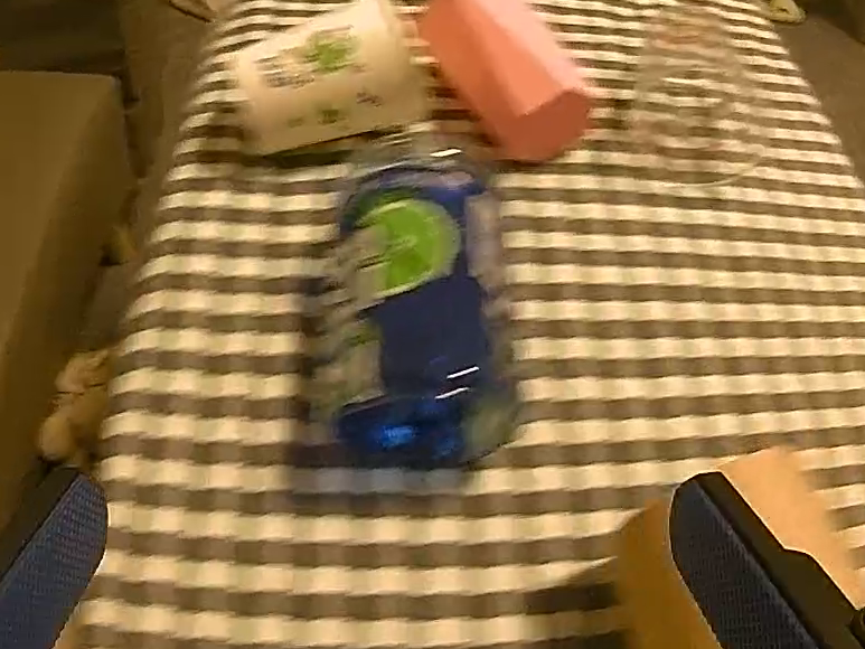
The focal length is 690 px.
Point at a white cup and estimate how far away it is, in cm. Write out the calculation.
Location: (346, 72)
Endpoints: (237, 91), (413, 54)
Apparent span = √((413 − 237)² + (91 − 54)²) = 180 px
Actual span ≈ 8.1 cm
Distance = focal length × actual span / apparent span = 690 × 8.1 / 180 = 31.1 cm
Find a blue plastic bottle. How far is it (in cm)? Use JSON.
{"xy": [414, 350], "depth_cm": 21.0}
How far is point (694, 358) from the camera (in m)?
0.280
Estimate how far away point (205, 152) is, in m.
0.339
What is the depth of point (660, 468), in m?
0.252
